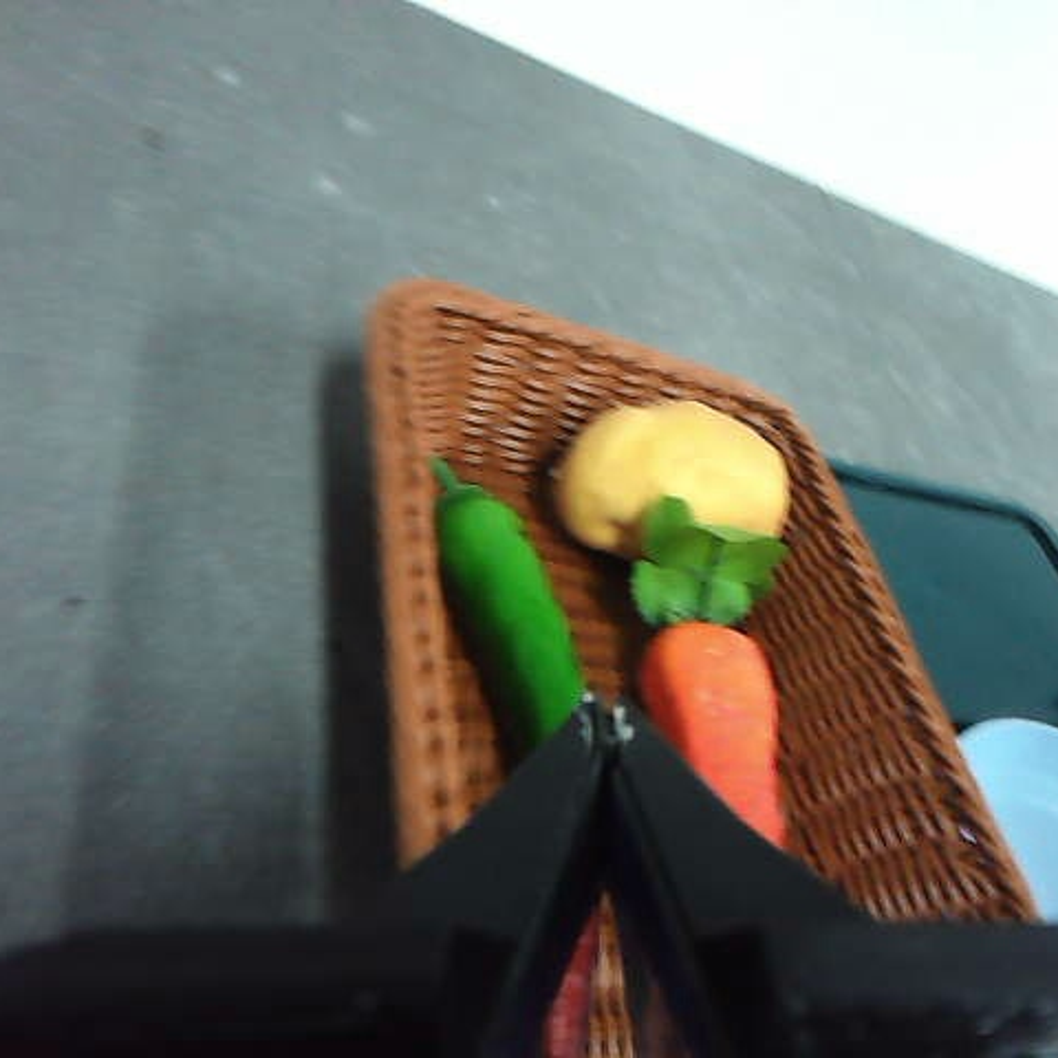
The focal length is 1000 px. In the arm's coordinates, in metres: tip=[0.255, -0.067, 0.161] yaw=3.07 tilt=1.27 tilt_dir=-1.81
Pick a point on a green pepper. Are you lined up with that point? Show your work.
Green pepper: at (508, 611)
Spot straight below the gripper: below the image
Error right in the image ≈ 0.025 m
Error up in the image ≈ 0.129 m
Image right, in the arm's axes = (cos(yaw), sin(yaw)) = (cos(3.07), sin(3.07)) = (-0.997, 0.072)
Image up, in the arm's axes = (-sin(yaw), cos(yaw)) = (-0.072, -0.997)
Move = error right × image right + error up × image up = 0.025 × (-0.997, 0.072) + 0.129 × (-0.072, -0.997) = (-0.034, -0.127) m
New position = tip + move = (0.255, -0.067) + (-0.034, -0.127) = (0.221, -0.194) m
Distance to move = √((-0.034)² + (-0.127)²) = 0.131 m
Lined up (within 0.02 m)? 0.131 ≥ 0.02, so no
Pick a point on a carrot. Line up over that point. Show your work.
Carrot: at (715, 702)
Spot straight below the gripper: below the image
Error right in the image ≈ 0.094 m
Error up in the image ≈ 0.117 m
Image right, in the arm's axes = (cos(yaw), sin(yaw)) = (cos(3.07), sin(3.07)) = (-0.997, 0.072)
Image up, in the arm's axes = (-sin(yaw), cos(yaw)) = (-0.072, -0.997)
Move = error right × image right + error up × image up = 0.094 × (-0.997, 0.072) + 0.117 × (-0.072, -0.997) = (-0.102, -0.110) m
New position = tip + move = (0.255, -0.067) + (-0.102, -0.110) = (0.153, -0.177) m
Distance to move = √((-0.102)² + (-0.110)²) = 0.150 m
Lined up before the move (within 0.02 m)? 0.150 ≥ 0.02, so no
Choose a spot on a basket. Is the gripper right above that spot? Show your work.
Basket: at (413, 441)
Spot straight below the gripper: below the image
Error right in the image ≈ -0.019 m
Error up in the image ≈ 0.154 m
Image right, in the arm's axes = (cos(yaw), sin(yaw)) = (cos(3.07), sin(3.07)) = (-0.997, 0.072)
Image up, in the arm's axes = (-sin(yaw), cos(yaw)) = (-0.072, -0.997)
Move = error right × image right + error up × image up = -0.019 × (-0.997, 0.072) + 0.154 × (-0.072, -0.997) = (0.008, -0.155) m
New position = tip + move = (0.255, -0.067) + (0.008, -0.155) = (0.263, -0.222) m
Distance to move = √(0.008² + (-0.155)²) = 0.155 m
Lined up (within 0.02 m)? 0.155 ≥ 0.02, so no
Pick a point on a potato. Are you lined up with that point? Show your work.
Potato: at (673, 470)
Spot straight below the gripper: below the image
Error right in the image ≈ 0.068 m
Error up in the image ≈ 0.190 m
Image right, in the arm's axes = (cos(yaw), sin(yaw)) = (cos(3.07), sin(3.07)) = (-0.997, 0.072)
Image up, in the arm's axes = (-sin(yaw), cos(yaw)) = (-0.072, -0.997)
Move = error right × image right + error up × image up = 0.068 × (-0.997, 0.072) + 0.190 × (-0.072, -0.997) = (-0.081, -0.185) m
New position = tip + move = (0.255, -0.067) + (-0.081, -0.185) = (0.174, -0.252) m
Distance to move = √((-0.081)² + (-0.185)²) = 0.202 m
Lined up (within 0.02 m)? 0.202 ≥ 0.02, so no
